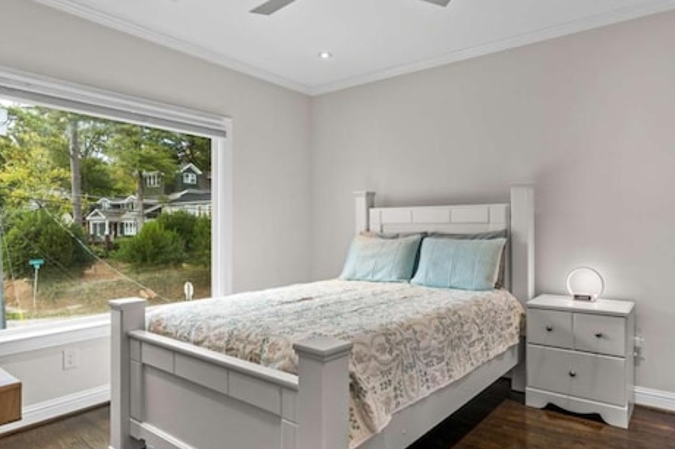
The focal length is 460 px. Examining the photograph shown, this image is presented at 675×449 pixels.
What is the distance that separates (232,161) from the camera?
4.03 m

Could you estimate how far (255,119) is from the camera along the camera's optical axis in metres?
4.26

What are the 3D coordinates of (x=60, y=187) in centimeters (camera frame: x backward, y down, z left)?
(-317, -24, 184)

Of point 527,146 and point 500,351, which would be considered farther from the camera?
point 527,146

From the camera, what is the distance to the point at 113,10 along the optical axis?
311 centimetres

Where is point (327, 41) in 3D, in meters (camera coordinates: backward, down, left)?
(-3.61, -1.41, 0.07)

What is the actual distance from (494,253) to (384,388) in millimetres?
1701

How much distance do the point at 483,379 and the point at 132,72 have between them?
3.12 metres

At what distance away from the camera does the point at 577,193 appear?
3222 mm

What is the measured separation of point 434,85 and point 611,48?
134 centimetres

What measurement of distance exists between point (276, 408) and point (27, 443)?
1.80m

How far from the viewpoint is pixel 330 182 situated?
15.5ft

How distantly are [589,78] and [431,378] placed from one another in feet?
7.90

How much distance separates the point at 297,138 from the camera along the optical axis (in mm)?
4724

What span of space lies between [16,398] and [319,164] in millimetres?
3704

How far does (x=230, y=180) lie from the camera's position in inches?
158

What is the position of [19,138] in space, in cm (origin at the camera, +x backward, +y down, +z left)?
(-296, -53, 196)

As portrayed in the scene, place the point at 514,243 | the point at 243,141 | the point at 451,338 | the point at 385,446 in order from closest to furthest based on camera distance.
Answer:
1. the point at 385,446
2. the point at 451,338
3. the point at 514,243
4. the point at 243,141

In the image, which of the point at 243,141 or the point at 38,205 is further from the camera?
the point at 243,141

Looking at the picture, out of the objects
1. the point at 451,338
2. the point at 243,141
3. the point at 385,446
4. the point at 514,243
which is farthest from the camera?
the point at 243,141

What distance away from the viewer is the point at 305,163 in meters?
4.80

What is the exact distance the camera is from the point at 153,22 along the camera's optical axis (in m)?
3.28

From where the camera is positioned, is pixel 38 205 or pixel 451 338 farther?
pixel 38 205
